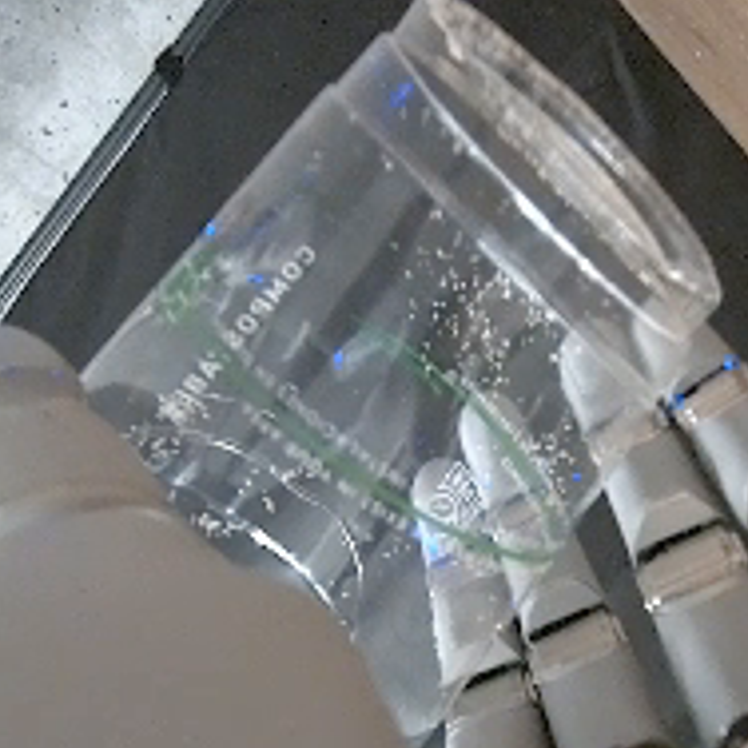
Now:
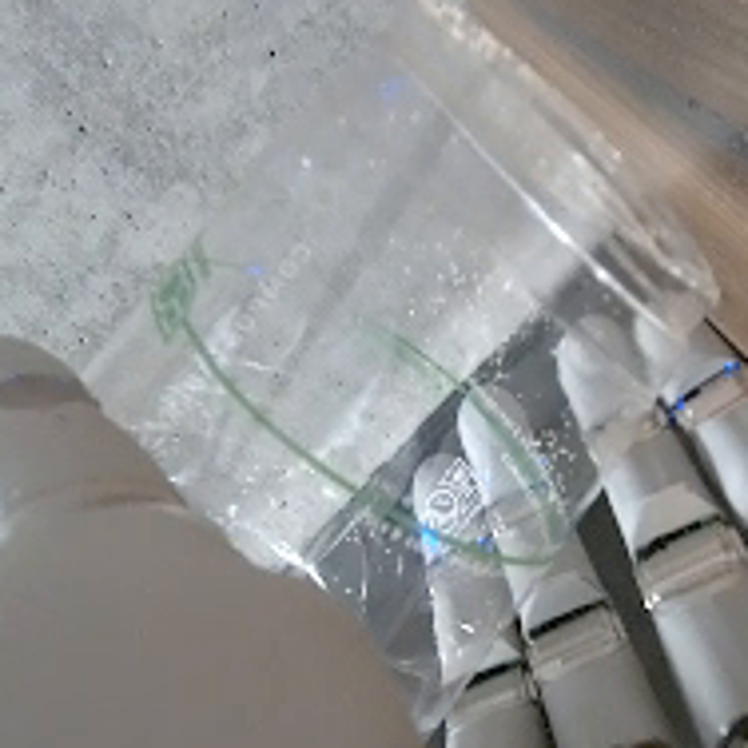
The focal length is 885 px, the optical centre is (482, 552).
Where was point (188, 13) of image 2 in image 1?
out of view
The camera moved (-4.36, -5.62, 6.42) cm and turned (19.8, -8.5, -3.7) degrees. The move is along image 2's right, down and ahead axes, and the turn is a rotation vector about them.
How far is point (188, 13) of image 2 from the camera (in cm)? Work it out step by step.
Match in image 1: out of view, so can't triangulate
Depth by eye ≈ 70.2 cm
